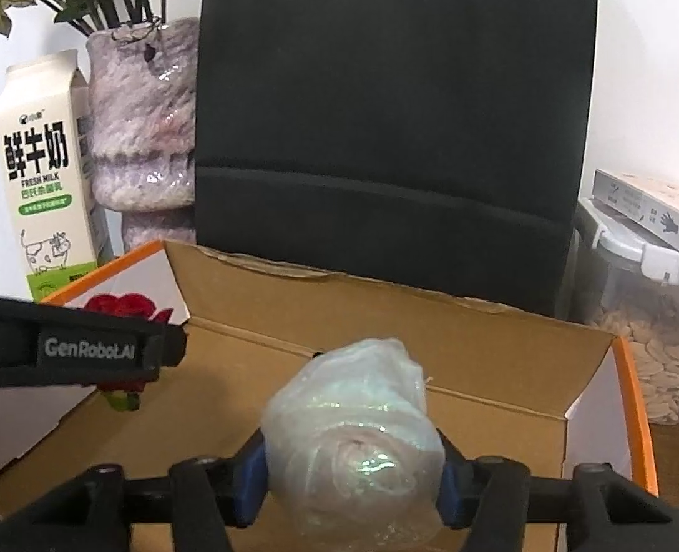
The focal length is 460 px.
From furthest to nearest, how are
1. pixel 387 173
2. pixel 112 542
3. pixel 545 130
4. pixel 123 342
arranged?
pixel 387 173
pixel 545 130
pixel 123 342
pixel 112 542

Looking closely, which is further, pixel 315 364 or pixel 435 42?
pixel 435 42

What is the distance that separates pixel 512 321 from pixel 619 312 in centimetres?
6.7

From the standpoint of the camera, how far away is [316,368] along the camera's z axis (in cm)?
12.9

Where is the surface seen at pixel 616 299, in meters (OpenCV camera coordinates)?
(0.158, 0.010, 0.232)

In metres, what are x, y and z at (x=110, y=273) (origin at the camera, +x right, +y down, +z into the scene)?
(-0.157, -0.005, 0.291)

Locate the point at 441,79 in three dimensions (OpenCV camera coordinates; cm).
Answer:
(5.4, -10.8, 23.2)

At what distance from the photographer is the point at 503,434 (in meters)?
0.251

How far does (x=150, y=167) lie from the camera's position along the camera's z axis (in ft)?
1.043

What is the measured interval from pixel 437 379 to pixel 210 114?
0.768 feet

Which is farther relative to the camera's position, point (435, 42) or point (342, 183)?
point (342, 183)

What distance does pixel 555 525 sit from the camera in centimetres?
18.5

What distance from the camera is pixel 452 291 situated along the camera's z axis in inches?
10.59

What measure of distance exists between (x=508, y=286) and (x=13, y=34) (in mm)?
695

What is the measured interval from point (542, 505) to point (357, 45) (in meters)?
0.247

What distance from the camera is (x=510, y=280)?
0.251m

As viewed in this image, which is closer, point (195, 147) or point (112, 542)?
point (112, 542)

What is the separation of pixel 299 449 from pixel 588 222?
0.222 m

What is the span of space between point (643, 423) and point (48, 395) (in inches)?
12.53

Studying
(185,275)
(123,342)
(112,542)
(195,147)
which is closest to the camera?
(112,542)

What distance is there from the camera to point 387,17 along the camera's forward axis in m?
0.232

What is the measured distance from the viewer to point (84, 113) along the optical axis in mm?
318

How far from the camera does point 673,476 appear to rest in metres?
0.208
